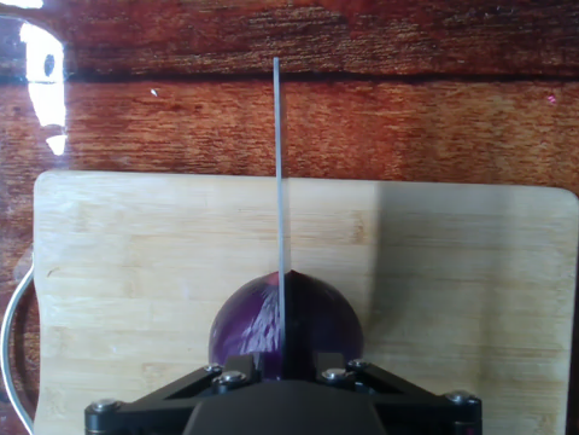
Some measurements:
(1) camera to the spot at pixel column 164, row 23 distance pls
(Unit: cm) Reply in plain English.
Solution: The spot at pixel column 164, row 23 sits 35.0 centimeters from the camera.
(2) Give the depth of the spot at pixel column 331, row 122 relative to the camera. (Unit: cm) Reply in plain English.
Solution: The camera depth at the spot at pixel column 331, row 122 is 34.8 centimeters.
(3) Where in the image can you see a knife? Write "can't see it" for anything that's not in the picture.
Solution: column 280, row 181
